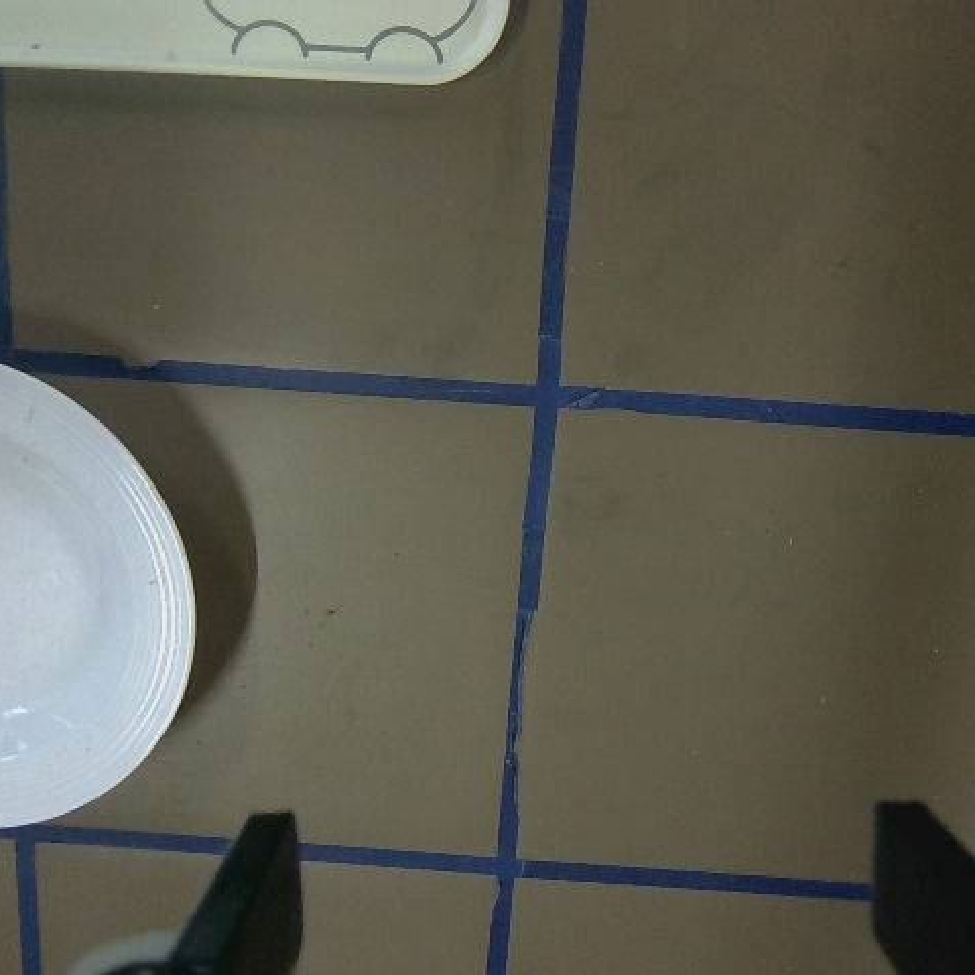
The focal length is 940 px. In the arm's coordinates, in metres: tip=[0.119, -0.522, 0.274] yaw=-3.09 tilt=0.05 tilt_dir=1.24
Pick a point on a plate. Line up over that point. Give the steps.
Plate: at (25, 594)
Spot straight below the gripper: (548, 515)
Gap right in the picture ≈ -0.249 m
Gap up in the picture ≈ -0.032 m
Picture right, in the arm's axes = (cos(yaw), sin(yaw)) = (cos(-3.09), sin(-3.09)) = (-0.999, -0.052)
Picture up, in the arm's axes = (-sin(yaw), cos(yaw)) = (0.052, -0.999)
Move = gap right · picture right + gap up · picture up = -0.249 · (-0.999, -0.052) + (-0.032) · (0.052, -0.999) = (0.247, 0.045) m
Goal = tip + move = (0.119, -0.522) + (0.247, 0.045) = (0.366, -0.477) m
Distance to move = √(0.247² + 0.045²) = 0.251 m
Already lined up (within 0.02 m)? 0.251 ≥ 0.02, so no
